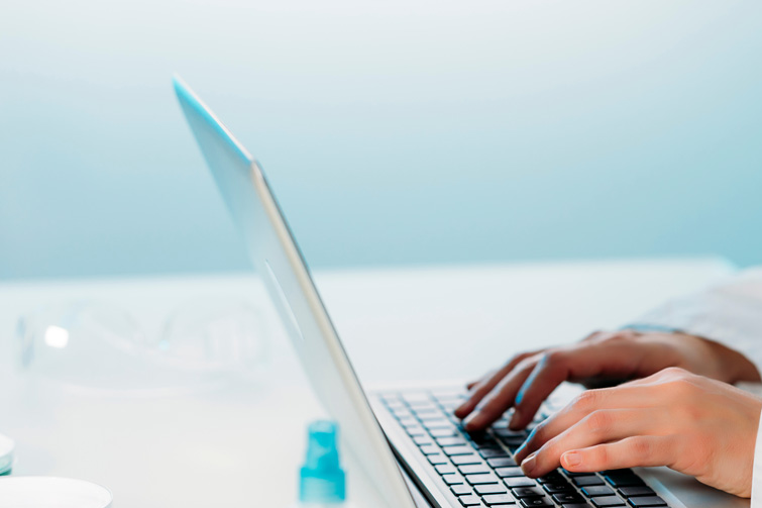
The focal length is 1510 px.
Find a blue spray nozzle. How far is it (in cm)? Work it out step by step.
Position in the image: (323, 466)
Opposite edges: (322, 501), (323, 421)
Span in the image = sqrt((323 - 322)^2 + (501 - 421)^2) = 80 px
Physical span: about 4.0 cm
Depth = focal length * physical span / span in the image = 1510 * 4.0 / 80 = 75.5 cm
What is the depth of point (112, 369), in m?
1.287
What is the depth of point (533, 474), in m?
0.962
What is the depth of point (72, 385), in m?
1.271
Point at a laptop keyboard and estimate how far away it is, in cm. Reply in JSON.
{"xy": [508, 481], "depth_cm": 97.5}
